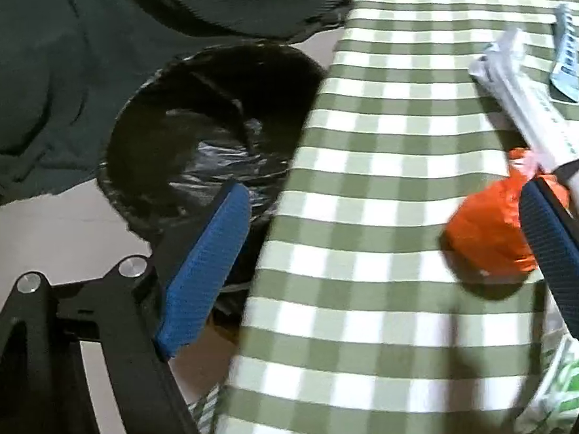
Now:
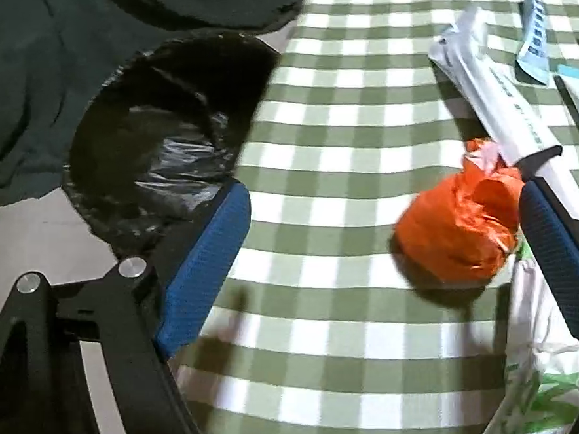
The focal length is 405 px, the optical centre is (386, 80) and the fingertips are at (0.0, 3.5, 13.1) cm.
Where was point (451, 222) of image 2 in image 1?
[502, 221]
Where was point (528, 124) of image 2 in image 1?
[564, 136]
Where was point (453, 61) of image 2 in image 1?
[494, 77]
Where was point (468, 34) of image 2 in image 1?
[509, 53]
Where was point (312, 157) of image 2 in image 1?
[363, 162]
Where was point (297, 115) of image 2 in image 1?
[348, 123]
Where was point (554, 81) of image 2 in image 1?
out of view
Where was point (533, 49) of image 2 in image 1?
[565, 68]
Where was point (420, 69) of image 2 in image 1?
[462, 84]
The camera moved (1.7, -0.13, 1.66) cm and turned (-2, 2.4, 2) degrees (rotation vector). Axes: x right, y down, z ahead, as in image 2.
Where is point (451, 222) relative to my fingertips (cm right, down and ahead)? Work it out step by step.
Same point in image 1: (502, 221)
Lens distortion: too large to triangulate
Depth ≈ 12.4 cm
Right of the camera ≈ 2.1 cm
Down from the camera ≈ 4.6 cm
Offset = (right, down, depth) - fingertips = (2.1, 4.6, 12.4) - (0.0, 3.5, 13.1) = (2.1, 1.1, -0.7) cm
Between the fingers? maybe
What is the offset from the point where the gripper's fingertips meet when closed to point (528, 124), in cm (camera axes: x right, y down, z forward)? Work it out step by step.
Same point in image 1: (564, 136)
Lens distortion: too large to triangulate
Depth ≈ 16.8 cm
Right of the camera ≈ 6.2 cm
Down from the camera ≈ 1.9 cm
Offset = (right, down, depth) - fingertips = (6.2, 1.9, 16.8) - (0.0, 3.5, 13.1) = (6.2, -1.6, 3.7) cm
Between the fingers? no
